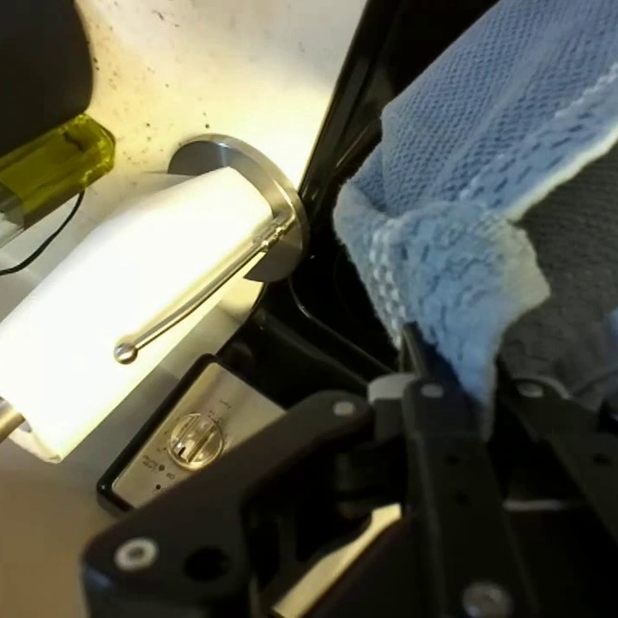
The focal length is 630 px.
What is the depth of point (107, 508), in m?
0.586
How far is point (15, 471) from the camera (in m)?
0.622
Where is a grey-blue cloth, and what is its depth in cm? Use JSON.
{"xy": [425, 260], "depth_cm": 15.0}
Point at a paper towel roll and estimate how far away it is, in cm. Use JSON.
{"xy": [173, 237], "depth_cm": 54.5}
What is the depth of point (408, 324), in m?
0.156
